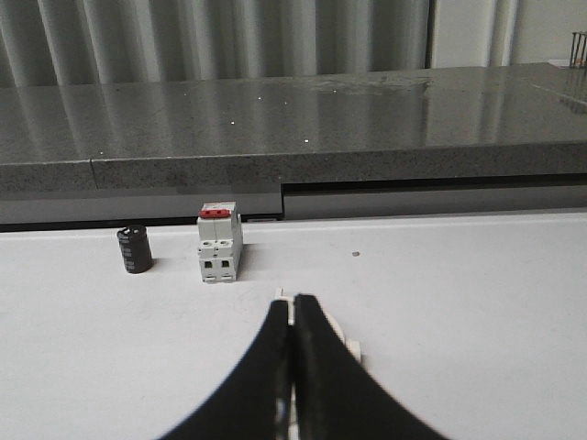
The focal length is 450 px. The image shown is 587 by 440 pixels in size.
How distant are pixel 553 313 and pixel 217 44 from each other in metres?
0.90

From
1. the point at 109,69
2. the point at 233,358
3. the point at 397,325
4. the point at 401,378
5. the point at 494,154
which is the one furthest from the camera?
the point at 109,69

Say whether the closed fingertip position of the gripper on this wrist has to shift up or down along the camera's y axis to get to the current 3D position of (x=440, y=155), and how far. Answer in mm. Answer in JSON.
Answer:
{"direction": "up", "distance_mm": 96}

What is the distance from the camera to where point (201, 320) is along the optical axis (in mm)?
421

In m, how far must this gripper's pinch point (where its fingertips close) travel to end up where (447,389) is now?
0.27

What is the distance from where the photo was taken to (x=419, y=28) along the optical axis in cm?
103.3

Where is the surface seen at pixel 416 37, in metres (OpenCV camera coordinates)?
(0.289, -0.395, 1.041)

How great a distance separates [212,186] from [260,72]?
1.876 ft

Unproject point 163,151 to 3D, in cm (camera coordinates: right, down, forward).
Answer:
(-16.1, -7.3, 57.5)

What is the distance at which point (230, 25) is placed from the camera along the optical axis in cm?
105.3

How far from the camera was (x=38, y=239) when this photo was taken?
22.65 inches

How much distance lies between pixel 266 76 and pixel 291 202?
0.57m

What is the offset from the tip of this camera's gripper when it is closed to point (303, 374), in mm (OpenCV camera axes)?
(-1, 0, -30)

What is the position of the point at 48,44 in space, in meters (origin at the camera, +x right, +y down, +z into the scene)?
(-0.573, -0.390, 1.078)

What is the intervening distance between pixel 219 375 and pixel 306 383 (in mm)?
302

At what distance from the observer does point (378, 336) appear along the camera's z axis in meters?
0.39

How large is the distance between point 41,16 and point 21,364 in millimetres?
936

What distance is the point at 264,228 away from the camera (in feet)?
1.91

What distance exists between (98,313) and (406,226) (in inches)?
14.34

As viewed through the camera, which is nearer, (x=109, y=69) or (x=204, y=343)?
(x=204, y=343)

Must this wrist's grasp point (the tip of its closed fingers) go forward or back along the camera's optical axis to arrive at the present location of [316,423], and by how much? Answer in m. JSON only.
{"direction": "back", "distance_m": 0.050}

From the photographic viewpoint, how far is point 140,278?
0.49m

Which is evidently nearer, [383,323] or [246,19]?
[383,323]

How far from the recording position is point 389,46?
1054 mm

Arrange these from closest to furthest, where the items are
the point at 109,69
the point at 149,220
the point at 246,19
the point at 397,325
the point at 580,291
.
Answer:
the point at 397,325, the point at 580,291, the point at 149,220, the point at 246,19, the point at 109,69

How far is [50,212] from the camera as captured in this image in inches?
23.56

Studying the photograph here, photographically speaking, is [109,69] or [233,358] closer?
[233,358]
